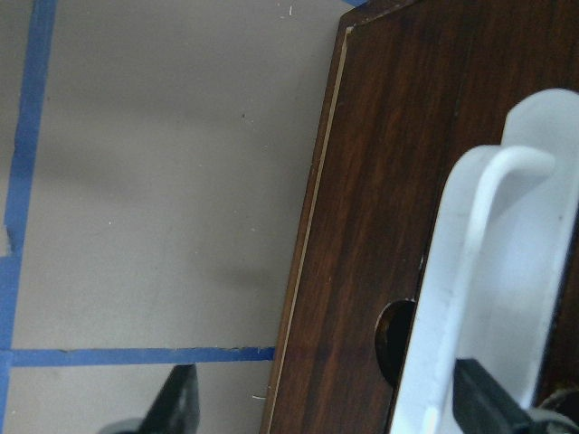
Kindly provide the distance between the point at (407, 181) and the spot at (453, 192). I need it in centimeters.
7 centimetres.
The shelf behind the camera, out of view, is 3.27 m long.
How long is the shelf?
3.27 m
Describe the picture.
A close-up shows a white object with a curved rim against dark brown wood, beside a grey surface marked with blue tape.
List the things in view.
White curved object, brown wood, blue tape, grey surface, gripper fingers
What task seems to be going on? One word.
Grasping
Is the spot at (316, 418) out past 10 centimetres from the camera? (yes/no)
Yes.
